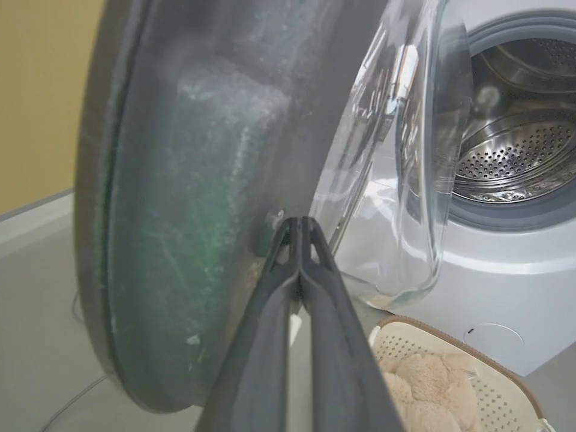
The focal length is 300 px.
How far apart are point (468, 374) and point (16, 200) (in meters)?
0.994

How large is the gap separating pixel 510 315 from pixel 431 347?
18.1 cm

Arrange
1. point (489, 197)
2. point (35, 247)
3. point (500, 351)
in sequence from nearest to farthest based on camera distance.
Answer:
1. point (489, 197)
2. point (500, 351)
3. point (35, 247)

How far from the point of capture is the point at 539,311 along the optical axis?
1.685 ft

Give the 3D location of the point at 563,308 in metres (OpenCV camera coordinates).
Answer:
(0.504, 0.172, 0.491)

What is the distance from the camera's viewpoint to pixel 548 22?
336mm

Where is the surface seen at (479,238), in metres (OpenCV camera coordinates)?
(0.355, 0.043, 0.520)

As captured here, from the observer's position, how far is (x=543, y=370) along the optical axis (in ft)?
2.142

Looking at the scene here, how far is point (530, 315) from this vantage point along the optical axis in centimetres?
52.8

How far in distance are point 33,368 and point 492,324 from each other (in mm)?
864

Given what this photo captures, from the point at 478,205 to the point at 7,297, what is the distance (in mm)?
945

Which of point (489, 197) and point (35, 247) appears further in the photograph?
point (35, 247)

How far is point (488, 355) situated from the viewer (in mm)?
621

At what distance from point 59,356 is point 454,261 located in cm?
75.2

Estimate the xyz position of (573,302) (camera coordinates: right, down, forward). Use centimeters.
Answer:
(51.1, 15.7, 47.7)

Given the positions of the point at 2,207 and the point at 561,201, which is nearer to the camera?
the point at 561,201

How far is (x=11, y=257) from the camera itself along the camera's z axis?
0.676 meters

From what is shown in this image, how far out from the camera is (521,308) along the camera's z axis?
53.0cm

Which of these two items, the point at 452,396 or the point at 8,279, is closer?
the point at 452,396

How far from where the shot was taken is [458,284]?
565 mm

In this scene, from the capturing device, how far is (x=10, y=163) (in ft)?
2.020

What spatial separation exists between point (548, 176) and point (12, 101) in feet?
3.278

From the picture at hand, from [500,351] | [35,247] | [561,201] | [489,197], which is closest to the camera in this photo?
[561,201]
